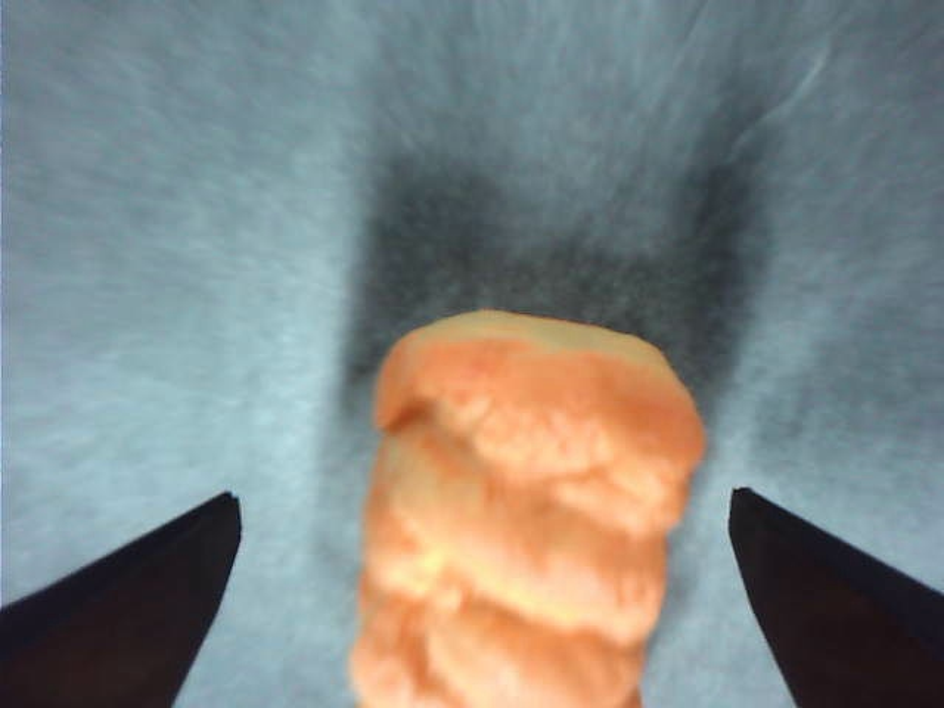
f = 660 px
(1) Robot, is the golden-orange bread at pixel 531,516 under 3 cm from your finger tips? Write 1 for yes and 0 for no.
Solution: 1
